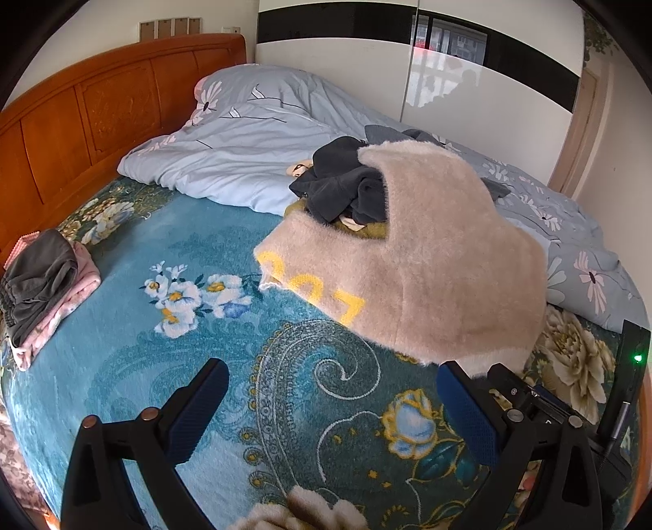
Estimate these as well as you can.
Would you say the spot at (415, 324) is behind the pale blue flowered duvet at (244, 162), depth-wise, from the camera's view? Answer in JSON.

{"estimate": false}

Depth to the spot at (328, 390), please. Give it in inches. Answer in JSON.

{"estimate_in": 10.8}

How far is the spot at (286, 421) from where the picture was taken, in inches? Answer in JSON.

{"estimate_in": 9.7}

